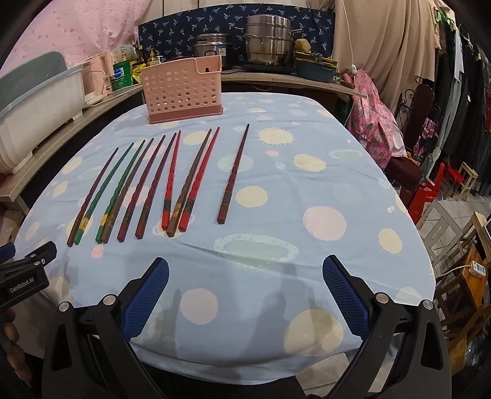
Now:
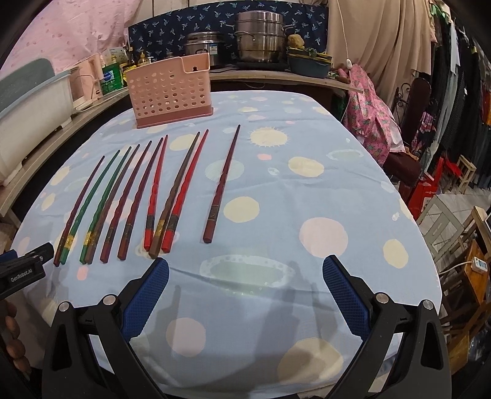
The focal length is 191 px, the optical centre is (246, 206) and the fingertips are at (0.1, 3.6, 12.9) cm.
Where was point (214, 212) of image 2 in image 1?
[227, 198]
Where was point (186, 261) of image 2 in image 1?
[201, 238]
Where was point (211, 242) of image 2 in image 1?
[224, 223]
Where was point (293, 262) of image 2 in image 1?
[297, 242]
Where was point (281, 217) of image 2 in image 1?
[287, 204]
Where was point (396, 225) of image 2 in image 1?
[391, 217]
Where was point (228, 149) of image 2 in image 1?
[238, 145]
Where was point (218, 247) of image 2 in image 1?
[231, 227]
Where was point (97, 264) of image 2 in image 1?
[114, 243]
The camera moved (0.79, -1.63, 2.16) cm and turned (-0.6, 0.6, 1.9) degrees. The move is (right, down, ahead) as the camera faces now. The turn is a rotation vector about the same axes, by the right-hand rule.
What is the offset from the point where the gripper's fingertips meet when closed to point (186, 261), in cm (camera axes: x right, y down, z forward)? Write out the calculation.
In image 1: (201, 238)
Lens distortion: too large to triangulate
Depth: about 15.0 cm
Right of the camera: about -5.0 cm
Down from the camera: about 4.6 cm
Offset = (right, down, depth) - fingertips = (-5.0, 4.6, 15.0) - (0.1, 3.6, 12.9) = (-5.1, 1.0, 2.1) cm
Would closing now pinch that exact spot? no
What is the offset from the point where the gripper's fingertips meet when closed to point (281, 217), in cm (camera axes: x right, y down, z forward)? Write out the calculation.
In image 1: (287, 204)
Lens distortion: small
With the camera's turn undone = (287, 204) rotated by (0.6, -0.6, -1.9) degrees = (285, 201)
Shift in y = 201 - 217 = -16 px
Pixels from centre = 201 - 206 = -5 px
Depth = (focal length * move down - pixels from centre * move ahead) / shift = (191 * (-1.63) - (-5) * 2.16) / (-16) = (-311.33 - (-10.8)) / (-16) = -300.53 / (-16) = 18.8 cm
Right of the camera = (x - centre x) * depth / focal length = (281 - 246) * 18.8 / 191 = 3.4 cm
Down from the camera = (y - centre y) * depth / focal length = (217 - 206) * 18.8 / 191 = 1.1 cm
Offset = (right, down, depth) - fingertips = (3.4, 1.1, 18.8) - (0.1, 3.6, 12.9) = (3.3, -2.5, 5.9) cm
Would closing now pinch that exact spot? no
